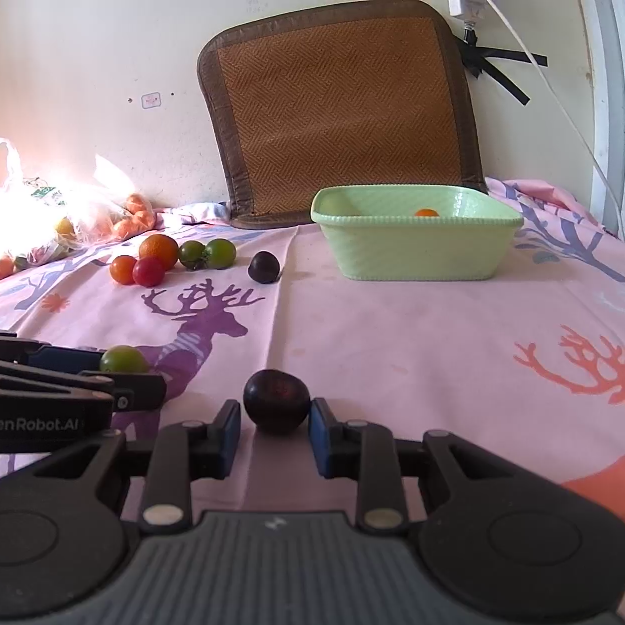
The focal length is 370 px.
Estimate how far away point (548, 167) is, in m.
0.45
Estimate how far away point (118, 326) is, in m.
0.26
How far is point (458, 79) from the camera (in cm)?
40.0
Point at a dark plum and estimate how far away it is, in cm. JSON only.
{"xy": [277, 406], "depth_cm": 13.5}
